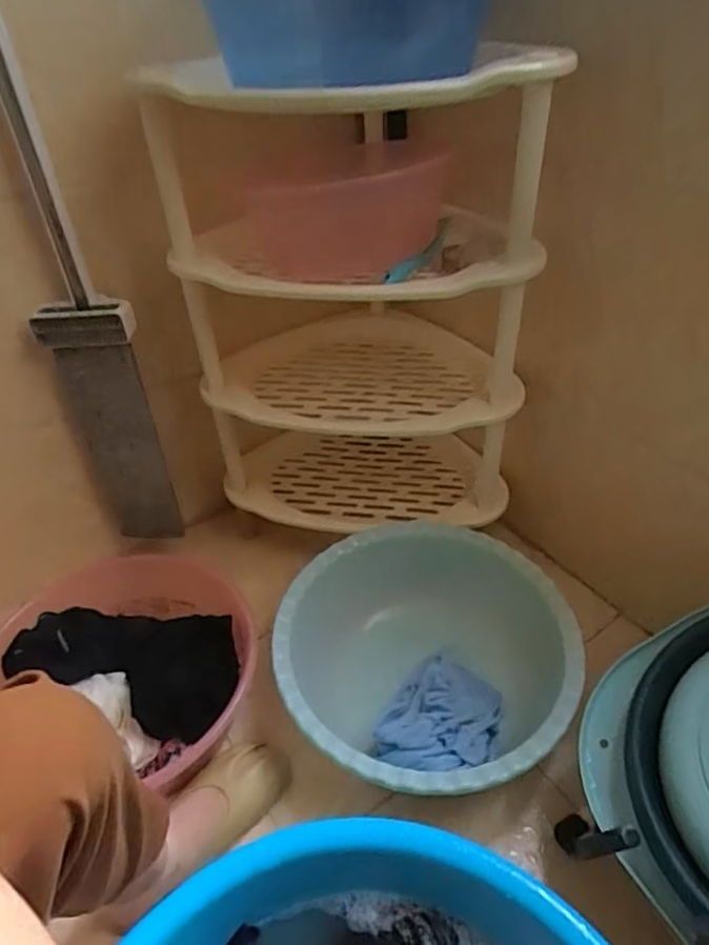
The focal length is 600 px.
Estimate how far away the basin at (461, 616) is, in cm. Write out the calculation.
Opposite edges: (271, 659), (584, 659)
Physical span ≈ 41.7 cm
Apparent span = 584 − 271 = 313 px
Depth = focal length × physical span / apparent span = 600 × 41.7 / 313 = 79.9 cm
